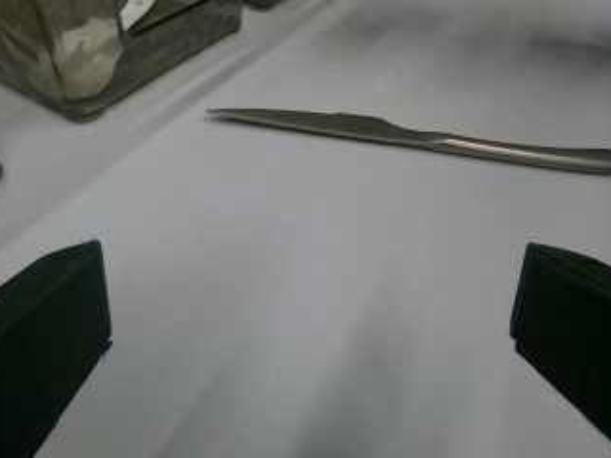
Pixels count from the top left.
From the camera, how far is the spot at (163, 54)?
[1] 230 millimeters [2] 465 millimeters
[1]
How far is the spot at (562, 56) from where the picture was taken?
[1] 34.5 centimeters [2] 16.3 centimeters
[1]
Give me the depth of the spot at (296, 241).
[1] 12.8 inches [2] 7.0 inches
[2]
